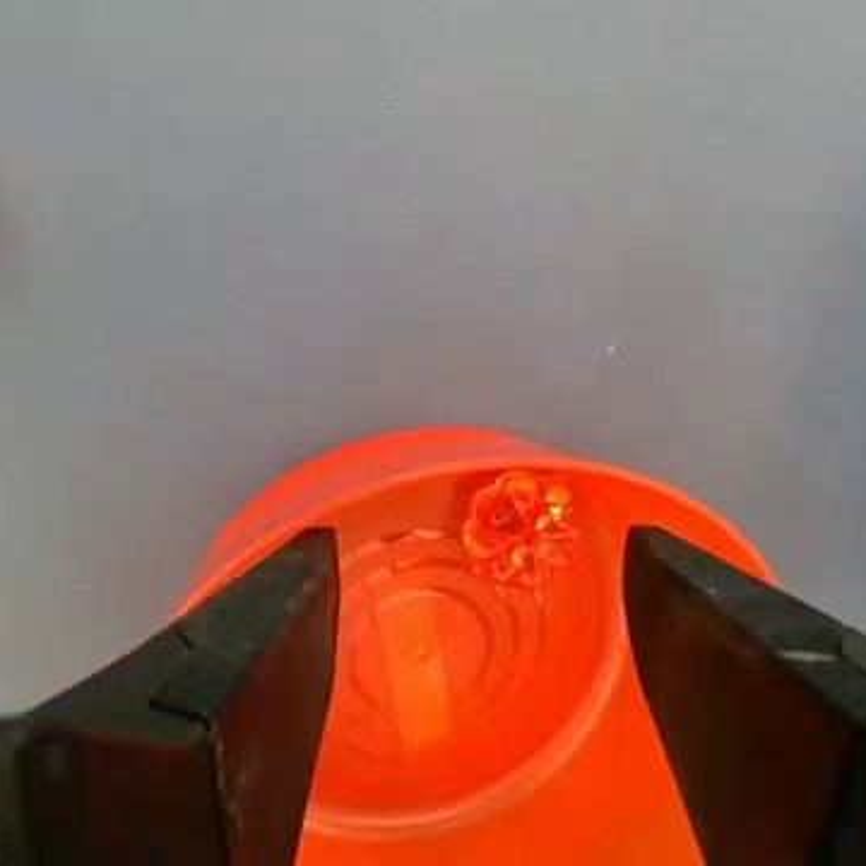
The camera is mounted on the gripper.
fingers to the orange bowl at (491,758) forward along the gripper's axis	4 centimeters
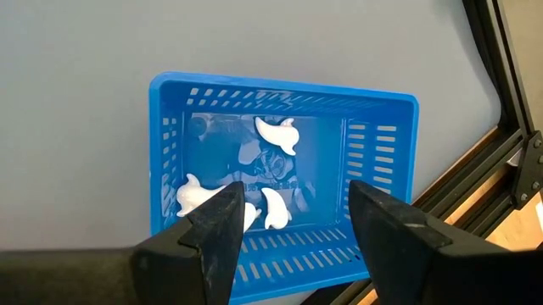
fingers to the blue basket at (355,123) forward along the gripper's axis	11 centimeters
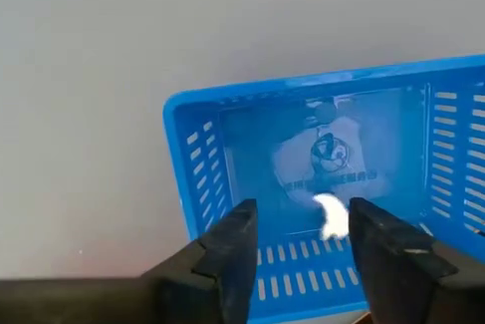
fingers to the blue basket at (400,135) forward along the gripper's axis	9 centimeters
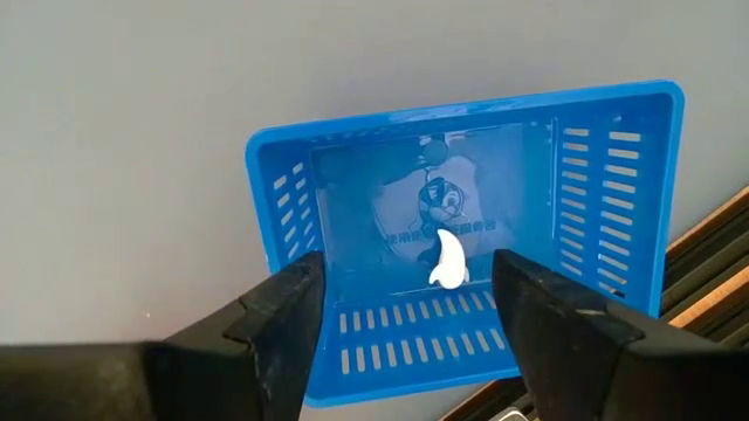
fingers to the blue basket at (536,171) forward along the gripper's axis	9 centimeters
